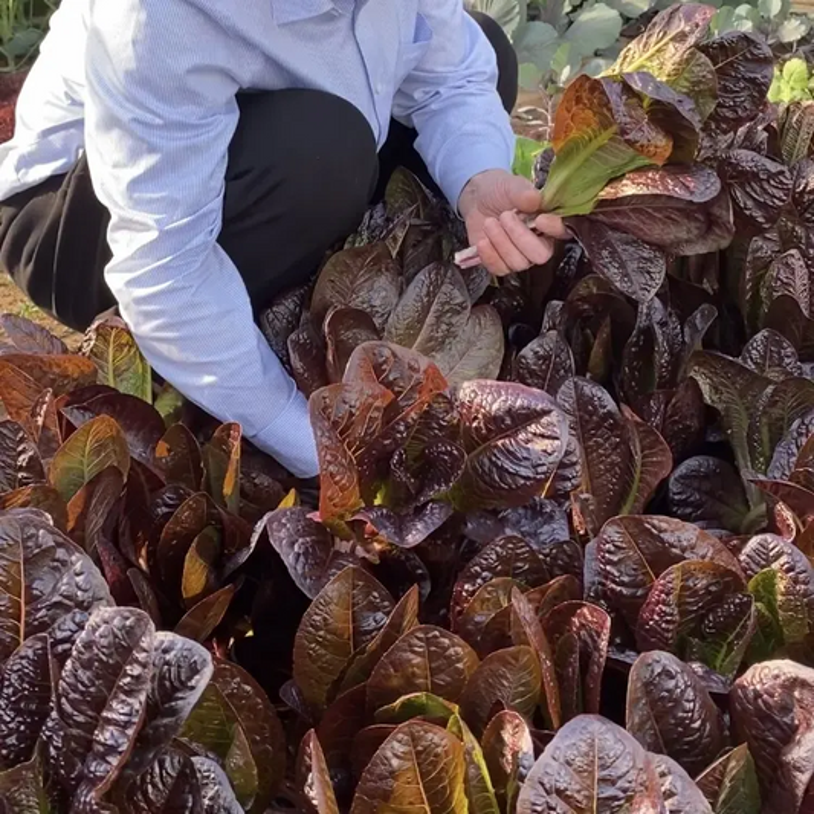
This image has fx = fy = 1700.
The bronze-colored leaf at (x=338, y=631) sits 1.60 meters from the camera.
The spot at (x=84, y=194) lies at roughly 2.31 meters from the camera.
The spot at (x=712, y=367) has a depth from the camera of 2.02 meters.
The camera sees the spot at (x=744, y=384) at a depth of 2.02 meters.
